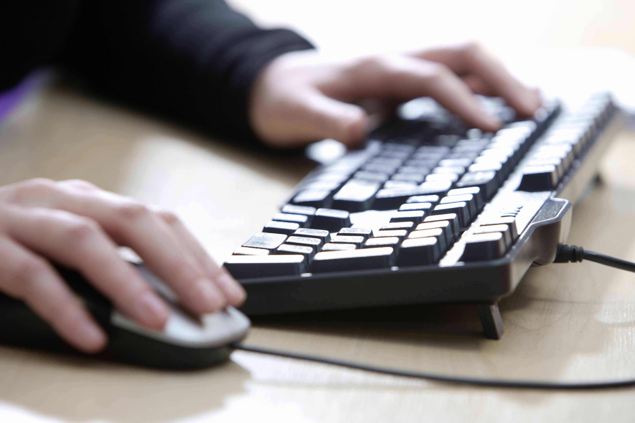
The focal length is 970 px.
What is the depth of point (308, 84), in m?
0.883
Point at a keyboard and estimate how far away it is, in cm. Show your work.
Pixel: (430, 210)
Edge pixels: (240, 280), (624, 118)
Apparent span = sqrt((624 - 240)^2 + (280 - 118)^2) = 417 px
Actual span: about 26.0 cm
Depth = focal length * actual span / apparent span = 970 * 26.0 / 417 = 60.5 cm
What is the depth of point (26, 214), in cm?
52.3
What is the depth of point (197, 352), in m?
0.502
